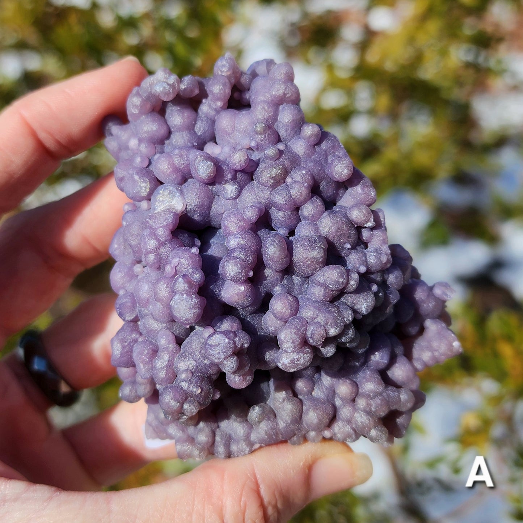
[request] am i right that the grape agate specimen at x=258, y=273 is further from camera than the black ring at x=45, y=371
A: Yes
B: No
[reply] B
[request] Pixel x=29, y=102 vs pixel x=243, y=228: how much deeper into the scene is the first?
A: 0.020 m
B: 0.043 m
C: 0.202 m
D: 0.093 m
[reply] B
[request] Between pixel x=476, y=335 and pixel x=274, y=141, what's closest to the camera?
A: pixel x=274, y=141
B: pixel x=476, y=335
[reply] A
